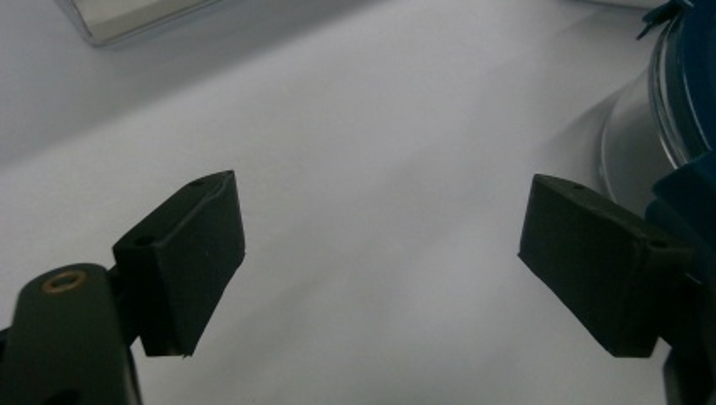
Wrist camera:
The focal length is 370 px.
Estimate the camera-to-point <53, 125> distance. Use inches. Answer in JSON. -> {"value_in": 6.9}
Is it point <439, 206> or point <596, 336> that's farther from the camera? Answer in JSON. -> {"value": "point <439, 206>"}
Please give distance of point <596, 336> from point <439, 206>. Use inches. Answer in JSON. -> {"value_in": 3.9}
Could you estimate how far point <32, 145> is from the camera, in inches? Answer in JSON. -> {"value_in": 6.7}
